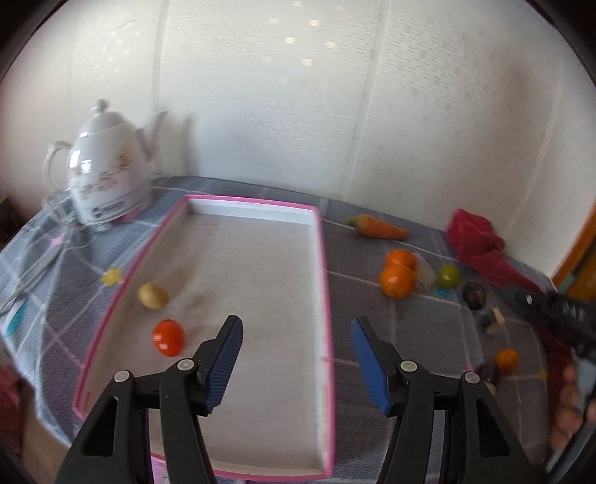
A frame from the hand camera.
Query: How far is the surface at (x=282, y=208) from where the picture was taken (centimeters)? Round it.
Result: ~30 centimeters
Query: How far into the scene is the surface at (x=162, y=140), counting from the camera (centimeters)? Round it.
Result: ~36 centimeters
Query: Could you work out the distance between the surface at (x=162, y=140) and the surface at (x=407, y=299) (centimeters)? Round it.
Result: ~51 centimeters
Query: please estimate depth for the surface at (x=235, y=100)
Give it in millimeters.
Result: ~307 millimeters
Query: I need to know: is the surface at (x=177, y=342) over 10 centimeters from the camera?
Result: yes
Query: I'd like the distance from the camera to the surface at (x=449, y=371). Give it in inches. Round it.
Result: ~7 inches
